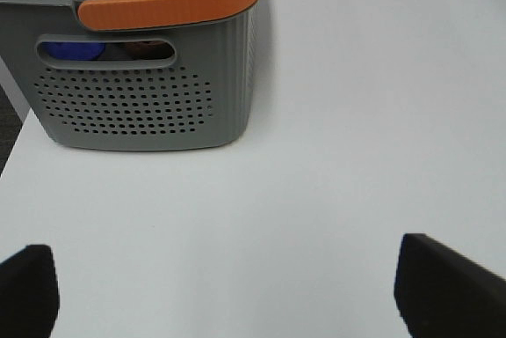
Query: Is the grey basket at 145,95 closer to the image's left edge than to its right edge?
Result: yes
Query: Facing the lens head-on, would the grey basket at 145,95 be off to your left or right?
Result: right
